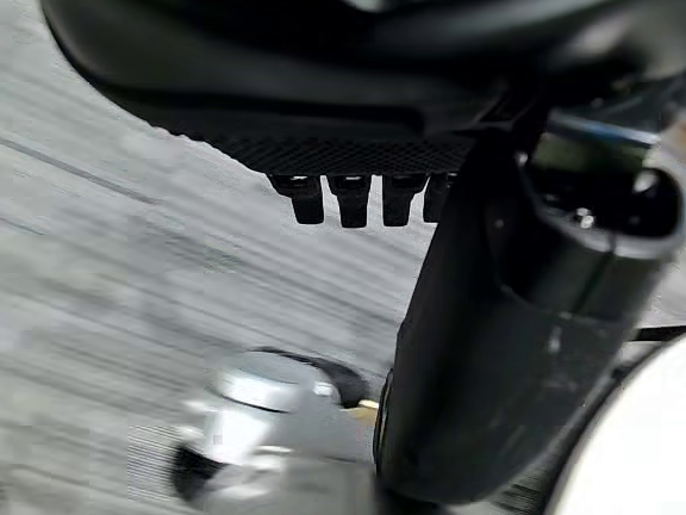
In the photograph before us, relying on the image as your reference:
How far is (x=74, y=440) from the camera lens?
0.529m

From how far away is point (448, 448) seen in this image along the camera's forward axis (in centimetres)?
7.5

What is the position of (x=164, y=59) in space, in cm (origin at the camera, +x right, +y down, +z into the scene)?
(-2.6, -2.9, 5.7)

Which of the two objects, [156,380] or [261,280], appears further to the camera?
[261,280]

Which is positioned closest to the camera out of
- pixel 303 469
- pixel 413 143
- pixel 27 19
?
pixel 413 143

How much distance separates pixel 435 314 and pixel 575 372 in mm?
26

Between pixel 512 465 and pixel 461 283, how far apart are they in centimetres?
4.1

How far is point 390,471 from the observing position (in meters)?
0.092

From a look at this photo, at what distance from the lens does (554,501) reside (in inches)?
11.18

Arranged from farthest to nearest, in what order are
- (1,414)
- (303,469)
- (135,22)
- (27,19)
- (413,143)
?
(27,19), (1,414), (303,469), (413,143), (135,22)

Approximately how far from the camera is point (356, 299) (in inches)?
26.96

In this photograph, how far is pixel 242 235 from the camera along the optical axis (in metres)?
0.661

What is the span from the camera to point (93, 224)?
0.597 m

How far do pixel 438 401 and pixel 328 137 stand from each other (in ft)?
0.187

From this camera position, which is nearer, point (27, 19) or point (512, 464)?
point (512, 464)

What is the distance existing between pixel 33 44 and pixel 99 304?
1.497 feet

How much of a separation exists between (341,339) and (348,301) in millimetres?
72

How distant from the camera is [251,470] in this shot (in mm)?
156

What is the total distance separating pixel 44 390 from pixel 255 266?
0.334m

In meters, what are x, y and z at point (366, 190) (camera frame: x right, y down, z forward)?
(0.009, -0.026, 0.140)

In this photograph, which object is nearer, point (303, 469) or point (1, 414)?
point (303, 469)

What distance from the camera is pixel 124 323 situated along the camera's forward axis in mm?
573

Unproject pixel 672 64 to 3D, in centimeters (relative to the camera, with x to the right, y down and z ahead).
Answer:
(4.5, -2.6, 4.7)
